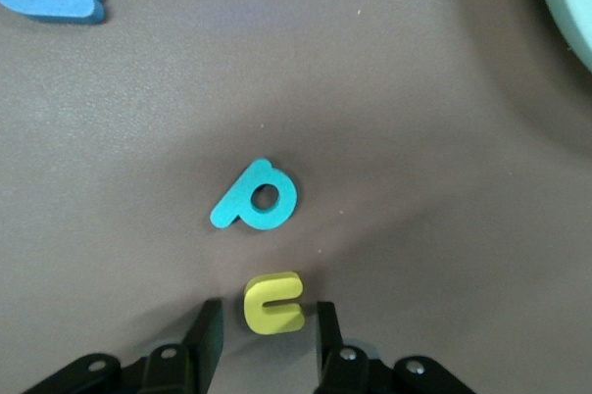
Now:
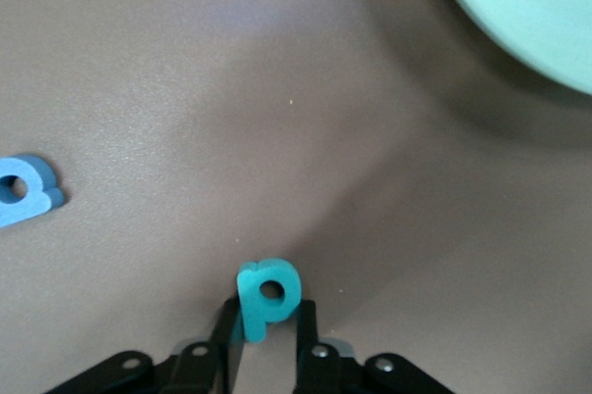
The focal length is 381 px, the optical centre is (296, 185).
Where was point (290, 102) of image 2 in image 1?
[357, 13]
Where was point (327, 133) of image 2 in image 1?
[380, 55]
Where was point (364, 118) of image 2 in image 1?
[416, 54]
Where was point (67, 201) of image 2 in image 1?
[105, 21]
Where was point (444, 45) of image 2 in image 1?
[504, 17]
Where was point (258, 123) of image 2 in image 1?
[321, 20]
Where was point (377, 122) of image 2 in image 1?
[426, 62]
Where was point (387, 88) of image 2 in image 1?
[445, 35]
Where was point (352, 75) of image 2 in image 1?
[419, 11]
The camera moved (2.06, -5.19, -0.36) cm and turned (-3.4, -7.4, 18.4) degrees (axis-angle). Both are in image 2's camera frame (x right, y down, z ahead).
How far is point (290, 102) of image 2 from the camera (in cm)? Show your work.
Match in image 1: (357, 13)
Lens distortion: small
With the camera's turn undone = (357, 13) rotated by (3.4, 7.4, -18.4) degrees = (346, -38)
Disparity in y = -38 - 102 = -140 px
Pixels from centre = -38 - 185 = -223 px
Depth = (focal length × move down - pixels from centre × move ahead) / disparity = (381 × (-5.19) - (-223) × (-0.36)) / (-140) = (-1977.39 - 80.28) / (-140) = -2057.67 / (-140) = 14.7 cm
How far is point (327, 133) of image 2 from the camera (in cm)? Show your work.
Match in image 1: (380, 55)
Lens distortion: small
With the camera's turn undone = (380, 55) rotated by (3.4, 7.4, -18.4) degrees = (383, -4)
Disparity in y = -4 - 133 = -137 px
Pixels from centre = -4 - 185 = -189 px
Depth = (focal length × move down - pixels from centre × move ahead) / disparity = (381 × (-5.19) - (-189) × (-0.36)) / (-137) = (-1977.39 - 68.04) / (-137) = -2045.43 / (-137) = 14.9 cm
